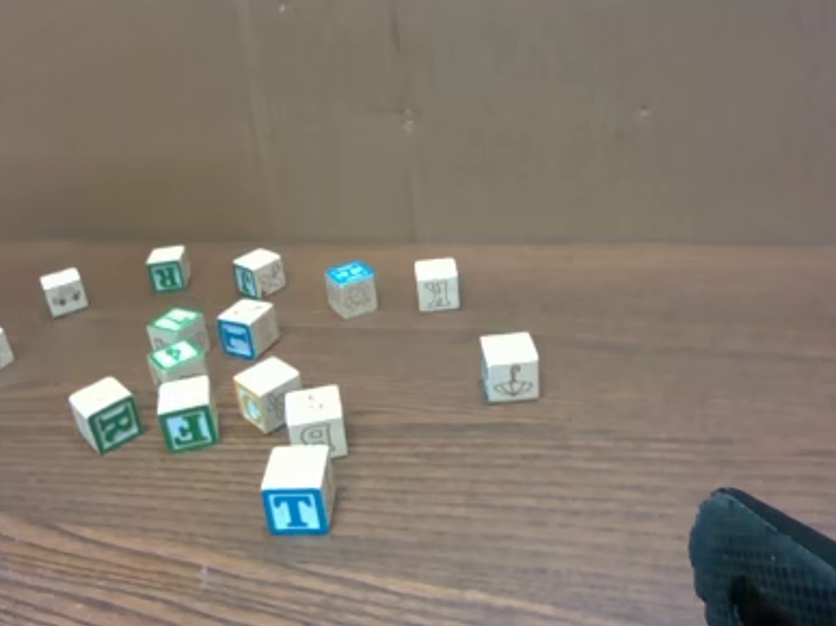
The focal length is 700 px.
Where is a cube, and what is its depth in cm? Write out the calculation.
Position in the image: (294, 486)
Edge pixels: (298, 447), (298, 534)
Size in the image = 534 - 447 = 87 px
True size ≈ 4.1 cm
Depth = focal length * true size / size in the image = 700 * 4.1 / 87 = 33.0 cm
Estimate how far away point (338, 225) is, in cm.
67.1
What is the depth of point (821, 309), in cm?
46.4
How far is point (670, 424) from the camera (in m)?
0.38
